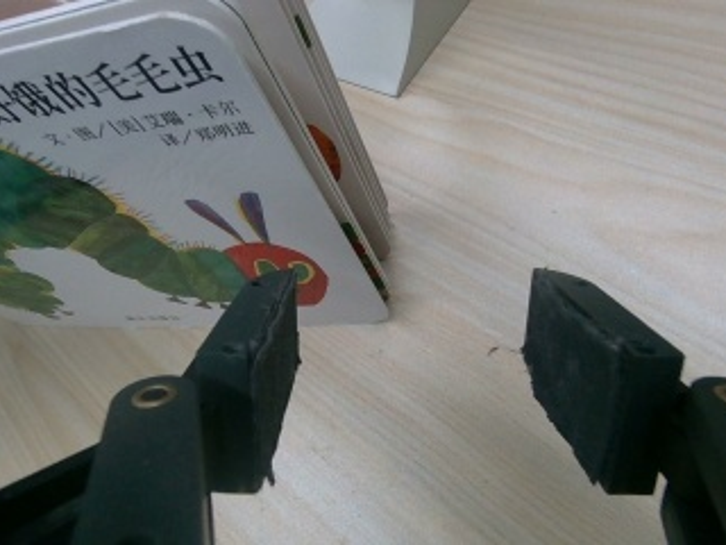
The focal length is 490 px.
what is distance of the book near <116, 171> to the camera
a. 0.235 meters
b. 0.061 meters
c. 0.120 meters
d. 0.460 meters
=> c.
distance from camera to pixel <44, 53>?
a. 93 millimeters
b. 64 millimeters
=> a.
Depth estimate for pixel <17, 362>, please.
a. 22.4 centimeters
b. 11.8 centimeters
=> a.
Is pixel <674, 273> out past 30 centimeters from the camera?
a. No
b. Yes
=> a.
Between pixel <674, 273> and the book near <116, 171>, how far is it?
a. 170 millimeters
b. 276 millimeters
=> a.
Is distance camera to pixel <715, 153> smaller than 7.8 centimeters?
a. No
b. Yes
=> a.
